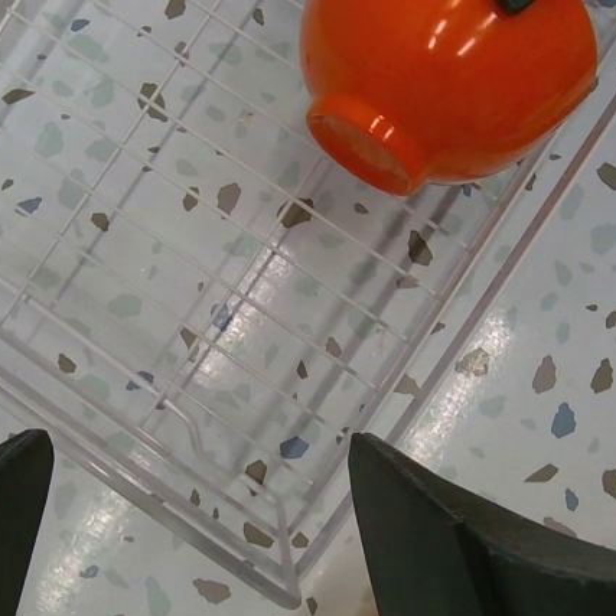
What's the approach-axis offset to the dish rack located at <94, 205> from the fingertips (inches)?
7.6 in

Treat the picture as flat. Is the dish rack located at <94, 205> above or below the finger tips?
above

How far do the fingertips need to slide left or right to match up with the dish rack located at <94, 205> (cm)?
6.7 cm to the left

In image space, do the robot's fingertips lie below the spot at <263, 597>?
no

